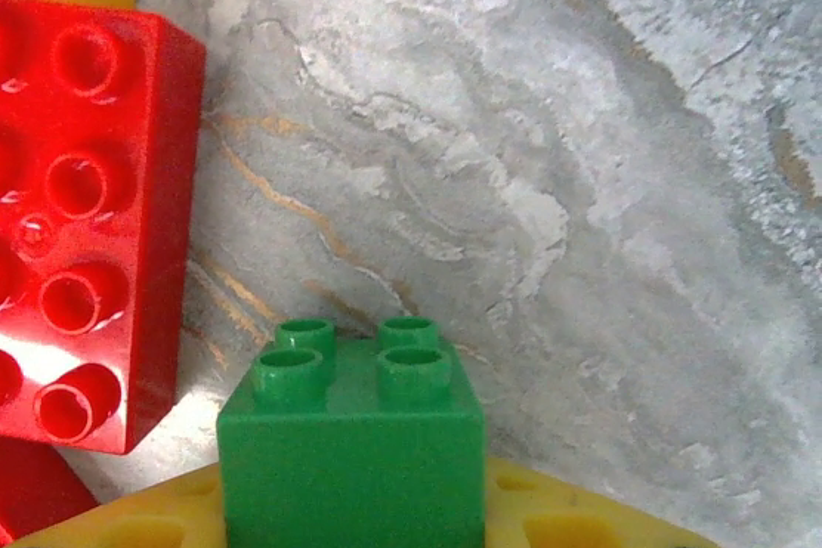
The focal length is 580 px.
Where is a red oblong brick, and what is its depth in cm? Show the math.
Position in the image: (61, 217)
Opposite edges: (34, 441), (73, 7)
Size in the image = √((73 − 34)² + (441 − 7)²) = 436 px
Actual size ≈ 6.2 cm
Depth = focal length × actual size ÷ size in the image = 580 × 6.2 ÷ 436 = 8.2 cm
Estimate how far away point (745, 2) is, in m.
0.087
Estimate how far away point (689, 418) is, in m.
0.098
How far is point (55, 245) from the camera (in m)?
0.082
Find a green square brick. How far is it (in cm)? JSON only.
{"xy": [352, 476], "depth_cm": 6.6}
